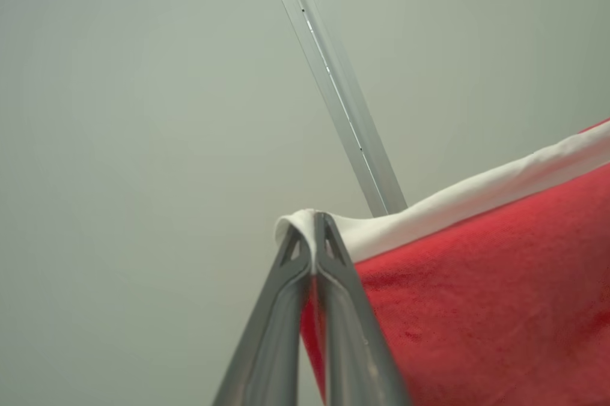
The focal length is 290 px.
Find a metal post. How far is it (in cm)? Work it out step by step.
Location: (347, 119)
Opposite edges: (328, 111), (363, 96)
Span in pixels = √((363 − 328)² + (111 − 96)²) = 38 px
Real span ≈ 7.4 cm
Distance = focal length × real span ÷ span in pixels = 290 × 7.4 ÷ 38 = 56.5 cm
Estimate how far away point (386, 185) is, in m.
0.558
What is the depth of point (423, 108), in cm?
58.0
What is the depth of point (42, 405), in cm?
40.2
